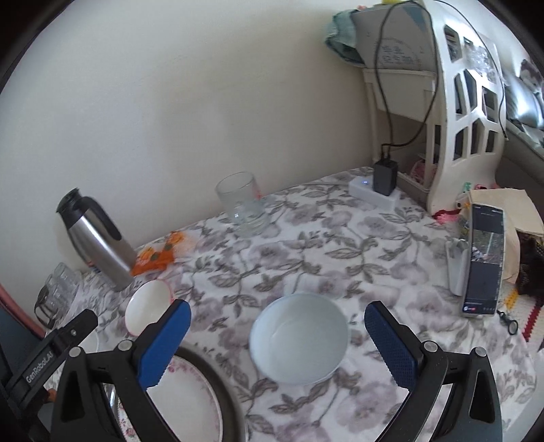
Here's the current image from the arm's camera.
Is it the case that the surface at (292, 398) lies farther from the camera than the surface at (380, 249)? Answer yes or no.
No
Estimate the real-world distance between the surface at (380, 249) and the pale blue bowl near (299, 337).
200 mm
What distance separates the pale blue bowl near (299, 337) from the camera?
240 mm
